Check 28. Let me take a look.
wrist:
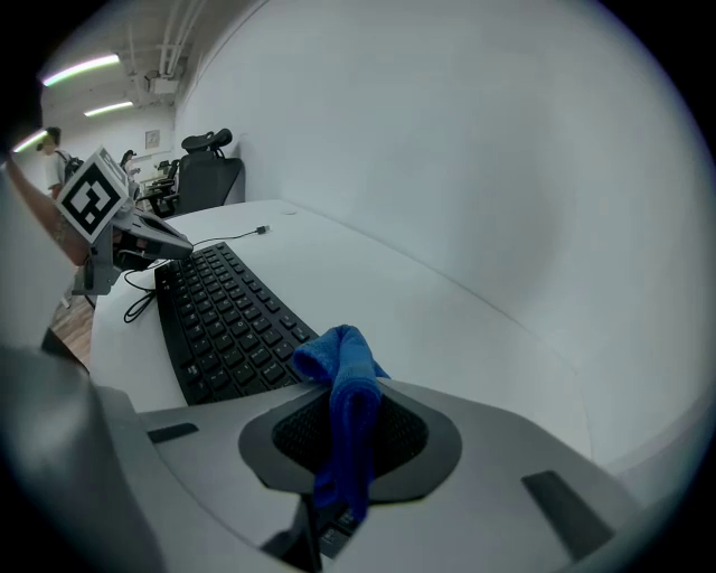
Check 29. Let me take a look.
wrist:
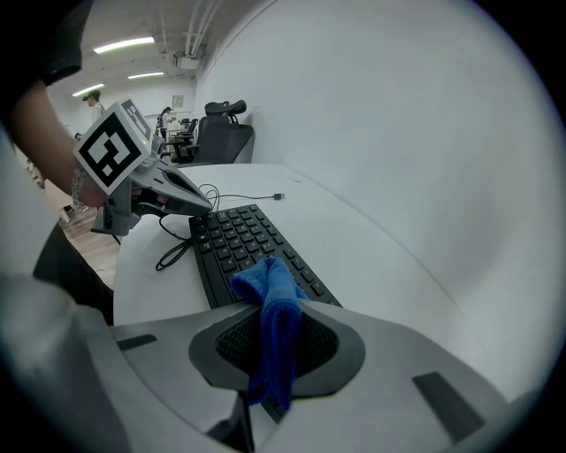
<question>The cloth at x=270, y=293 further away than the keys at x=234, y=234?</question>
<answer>no</answer>
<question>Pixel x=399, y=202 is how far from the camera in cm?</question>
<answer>30.2</answer>
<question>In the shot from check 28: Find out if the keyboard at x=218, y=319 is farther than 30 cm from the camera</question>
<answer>no</answer>
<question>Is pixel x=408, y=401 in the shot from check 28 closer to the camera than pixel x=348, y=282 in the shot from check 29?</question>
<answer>yes</answer>
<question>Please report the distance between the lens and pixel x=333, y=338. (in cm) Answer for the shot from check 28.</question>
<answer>12.2</answer>
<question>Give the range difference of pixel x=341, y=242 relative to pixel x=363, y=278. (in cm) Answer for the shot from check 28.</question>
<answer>10.0</answer>
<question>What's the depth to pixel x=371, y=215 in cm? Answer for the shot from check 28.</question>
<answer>43.4</answer>
